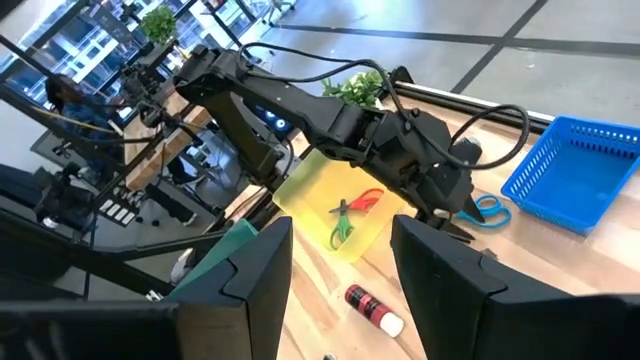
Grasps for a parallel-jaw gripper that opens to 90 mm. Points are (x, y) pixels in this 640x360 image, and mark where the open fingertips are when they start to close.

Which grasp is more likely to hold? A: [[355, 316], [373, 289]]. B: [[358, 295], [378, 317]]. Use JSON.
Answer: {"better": "A", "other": "too_narrow"}

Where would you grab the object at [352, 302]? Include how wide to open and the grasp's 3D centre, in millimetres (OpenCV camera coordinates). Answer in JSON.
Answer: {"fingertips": [[365, 326], [385, 297]], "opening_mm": 54, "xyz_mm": [90, 210, 509]}

